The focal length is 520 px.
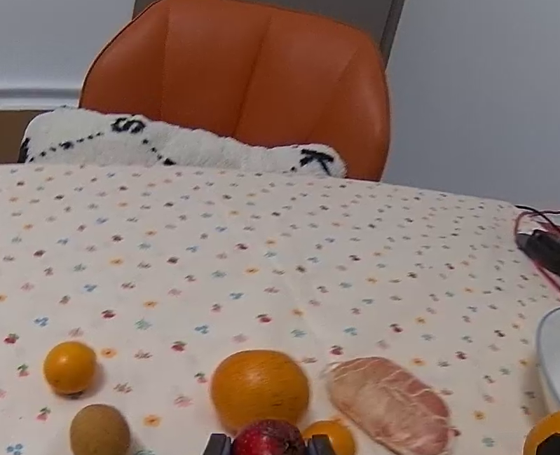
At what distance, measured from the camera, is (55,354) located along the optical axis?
0.698ft

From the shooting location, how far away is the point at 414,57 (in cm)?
167.5

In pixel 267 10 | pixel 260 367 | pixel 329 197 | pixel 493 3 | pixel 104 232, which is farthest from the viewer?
pixel 493 3

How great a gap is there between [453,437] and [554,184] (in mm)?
1071

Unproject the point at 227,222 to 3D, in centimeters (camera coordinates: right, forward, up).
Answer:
(-4.1, 40.8, 0.4)

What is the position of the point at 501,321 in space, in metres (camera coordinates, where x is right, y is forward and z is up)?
(0.168, 0.366, -0.066)

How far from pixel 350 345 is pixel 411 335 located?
5.0 cm

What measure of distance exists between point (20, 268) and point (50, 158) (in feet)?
1.45

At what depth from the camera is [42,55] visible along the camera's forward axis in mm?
1459

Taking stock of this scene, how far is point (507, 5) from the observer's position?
1.26 meters

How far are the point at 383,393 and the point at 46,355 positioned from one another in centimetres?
16.1

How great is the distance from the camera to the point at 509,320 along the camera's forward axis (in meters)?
0.37

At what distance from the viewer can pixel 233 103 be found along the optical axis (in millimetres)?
834

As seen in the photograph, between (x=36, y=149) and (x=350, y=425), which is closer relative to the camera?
(x=350, y=425)

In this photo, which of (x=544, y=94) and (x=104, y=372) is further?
(x=544, y=94)

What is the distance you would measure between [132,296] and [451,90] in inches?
56.18

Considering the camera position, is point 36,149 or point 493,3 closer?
point 36,149

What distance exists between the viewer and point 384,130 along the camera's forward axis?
29.11 inches

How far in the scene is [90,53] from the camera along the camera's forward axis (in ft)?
4.96

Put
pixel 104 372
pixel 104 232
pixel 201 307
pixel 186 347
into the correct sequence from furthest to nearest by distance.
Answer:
pixel 104 232 > pixel 201 307 > pixel 186 347 > pixel 104 372

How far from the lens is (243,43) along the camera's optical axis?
815mm

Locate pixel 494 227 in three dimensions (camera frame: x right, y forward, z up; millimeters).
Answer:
(236, 546, 7)

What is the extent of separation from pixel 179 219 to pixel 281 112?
1.511ft
